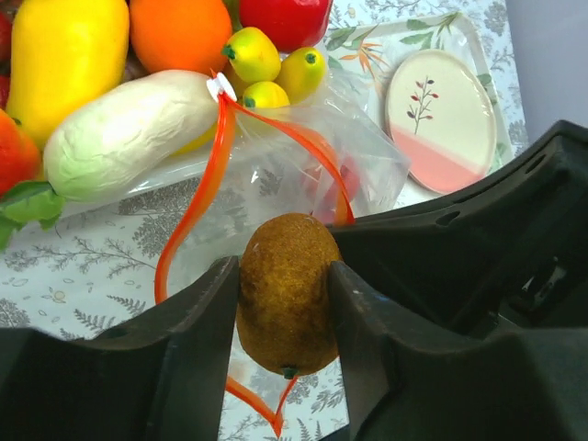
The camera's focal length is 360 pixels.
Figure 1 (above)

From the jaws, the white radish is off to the left as seen in the photo.
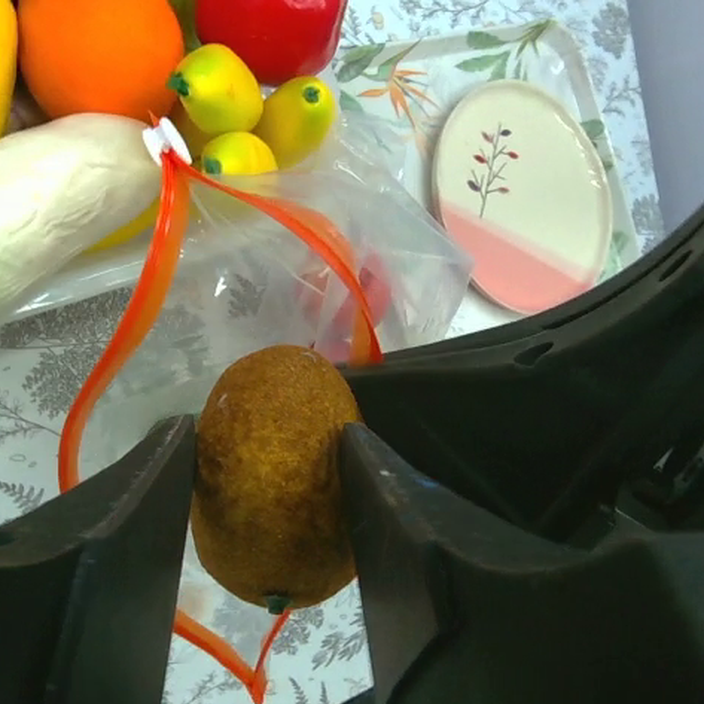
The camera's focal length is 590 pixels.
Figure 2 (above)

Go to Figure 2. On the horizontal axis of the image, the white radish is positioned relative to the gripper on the left.
